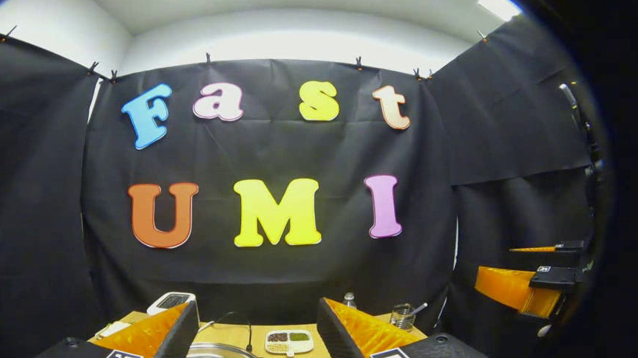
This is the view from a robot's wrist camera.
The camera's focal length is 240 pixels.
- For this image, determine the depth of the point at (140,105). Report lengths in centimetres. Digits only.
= 82
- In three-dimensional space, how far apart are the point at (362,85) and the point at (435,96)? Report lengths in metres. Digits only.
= 0.47
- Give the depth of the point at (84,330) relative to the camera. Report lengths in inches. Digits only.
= 15
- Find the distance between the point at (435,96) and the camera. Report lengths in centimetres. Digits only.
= 120
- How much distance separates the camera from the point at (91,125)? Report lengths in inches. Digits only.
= 28
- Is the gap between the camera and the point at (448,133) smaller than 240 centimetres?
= Yes
